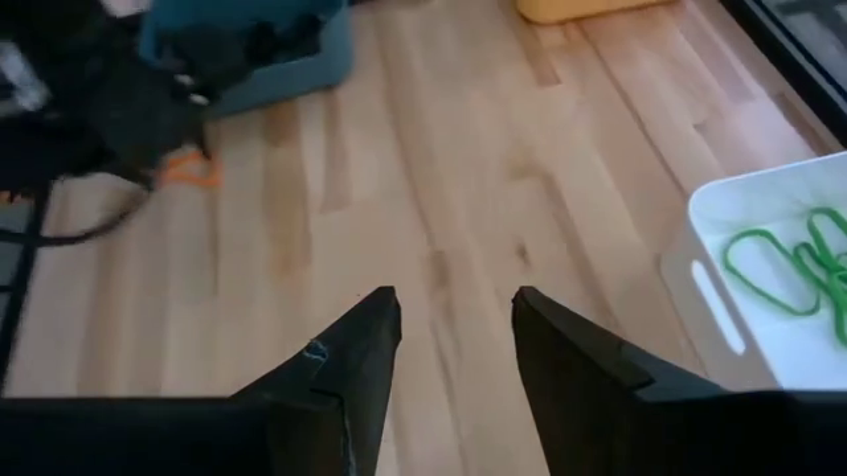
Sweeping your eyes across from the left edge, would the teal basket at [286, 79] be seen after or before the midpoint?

before

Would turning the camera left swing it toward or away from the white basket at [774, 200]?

away from

